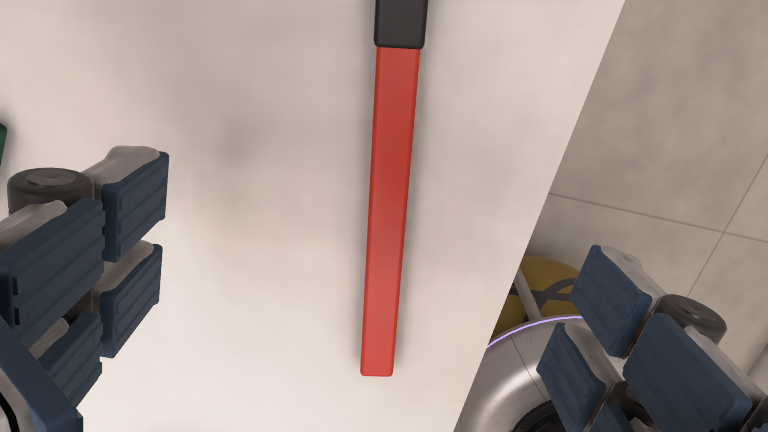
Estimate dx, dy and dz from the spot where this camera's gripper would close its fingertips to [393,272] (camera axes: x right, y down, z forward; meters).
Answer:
(0.007, 0.005, 0.041)

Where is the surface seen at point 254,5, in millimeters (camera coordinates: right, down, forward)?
(-41, -67, 160)

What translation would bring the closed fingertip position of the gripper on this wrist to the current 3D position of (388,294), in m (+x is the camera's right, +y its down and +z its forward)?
(0.005, 0.014, 0.045)

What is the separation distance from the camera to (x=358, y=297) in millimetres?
206

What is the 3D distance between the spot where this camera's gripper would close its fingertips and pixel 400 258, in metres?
0.040

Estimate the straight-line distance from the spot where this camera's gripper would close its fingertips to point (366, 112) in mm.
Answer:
59

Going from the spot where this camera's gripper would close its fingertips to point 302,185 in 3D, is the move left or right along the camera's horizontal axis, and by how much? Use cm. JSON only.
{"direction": "left", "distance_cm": 2.7}

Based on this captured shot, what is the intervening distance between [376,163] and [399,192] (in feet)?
0.044

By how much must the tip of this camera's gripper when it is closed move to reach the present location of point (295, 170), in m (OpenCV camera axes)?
(-0.029, -0.033, 0.034)

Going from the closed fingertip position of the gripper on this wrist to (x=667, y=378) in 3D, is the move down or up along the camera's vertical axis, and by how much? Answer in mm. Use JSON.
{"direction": "down", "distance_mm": 18}

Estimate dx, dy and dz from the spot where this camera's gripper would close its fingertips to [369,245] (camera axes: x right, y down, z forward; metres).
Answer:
(-0.002, -0.006, 0.036)

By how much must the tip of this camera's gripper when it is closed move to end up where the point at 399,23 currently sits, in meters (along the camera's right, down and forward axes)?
(0.008, -0.075, 0.004)

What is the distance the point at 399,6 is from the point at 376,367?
0.138m

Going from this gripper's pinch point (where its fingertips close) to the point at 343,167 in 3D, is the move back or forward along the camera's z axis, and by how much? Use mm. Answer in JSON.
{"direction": "forward", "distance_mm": 34}

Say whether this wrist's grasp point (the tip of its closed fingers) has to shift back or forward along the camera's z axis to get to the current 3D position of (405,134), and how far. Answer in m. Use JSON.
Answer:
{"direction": "forward", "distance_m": 0.019}

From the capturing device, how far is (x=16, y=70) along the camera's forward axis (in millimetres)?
166

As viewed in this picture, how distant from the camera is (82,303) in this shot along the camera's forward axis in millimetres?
113

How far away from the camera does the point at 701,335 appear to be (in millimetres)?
111

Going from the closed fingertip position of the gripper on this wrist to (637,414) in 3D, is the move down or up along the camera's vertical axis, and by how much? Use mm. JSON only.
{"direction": "down", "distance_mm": 33}
